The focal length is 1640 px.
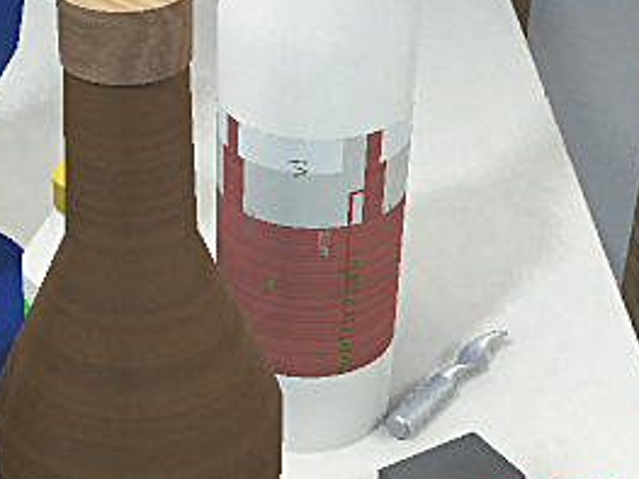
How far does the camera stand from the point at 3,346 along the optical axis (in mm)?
698

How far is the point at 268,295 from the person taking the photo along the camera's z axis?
0.655 m

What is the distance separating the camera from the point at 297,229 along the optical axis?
635 mm

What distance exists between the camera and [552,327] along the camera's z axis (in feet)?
2.562

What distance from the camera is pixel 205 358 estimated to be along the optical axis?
389mm

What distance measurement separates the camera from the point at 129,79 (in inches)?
13.92

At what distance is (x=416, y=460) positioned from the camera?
2.189 feet

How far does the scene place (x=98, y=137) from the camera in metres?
0.362
